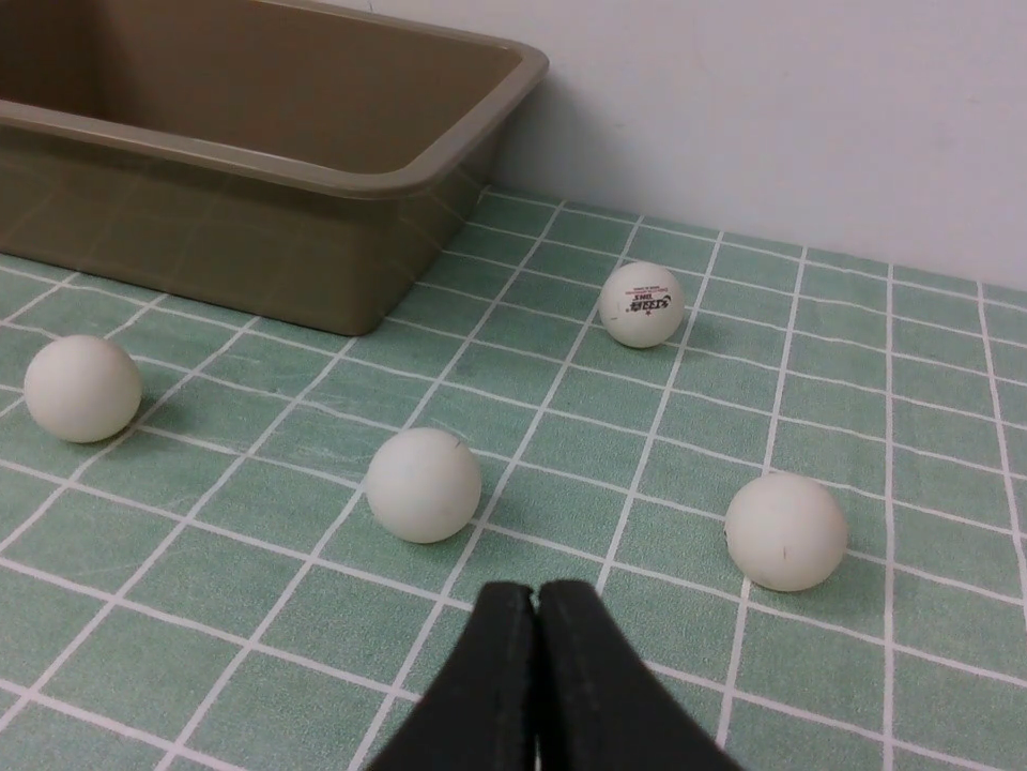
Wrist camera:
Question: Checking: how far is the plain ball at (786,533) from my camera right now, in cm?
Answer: Approx. 32.4 cm.

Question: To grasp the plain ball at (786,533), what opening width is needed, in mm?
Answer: Approx. 39 mm.

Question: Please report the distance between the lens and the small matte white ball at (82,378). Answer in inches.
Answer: Approx. 14.0 in.

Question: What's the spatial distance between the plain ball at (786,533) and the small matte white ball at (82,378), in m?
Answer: Approx. 0.255 m.

